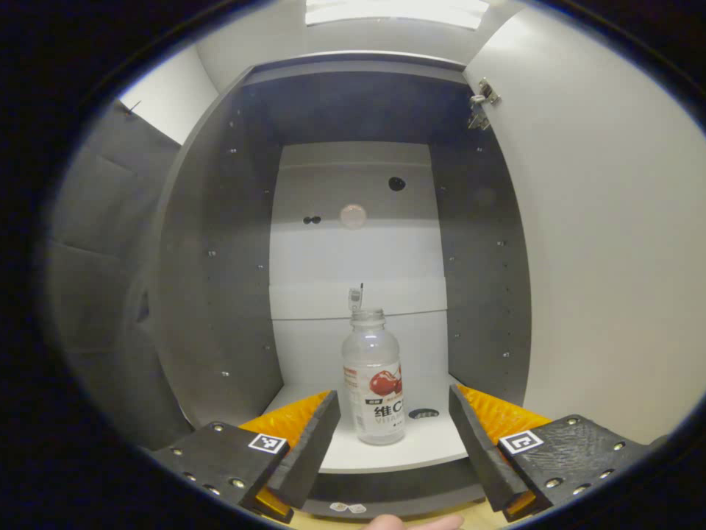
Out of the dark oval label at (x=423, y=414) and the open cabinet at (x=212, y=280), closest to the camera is the open cabinet.
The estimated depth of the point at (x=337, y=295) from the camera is 0.473 m.
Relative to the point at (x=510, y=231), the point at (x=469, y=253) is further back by 0.119 m.
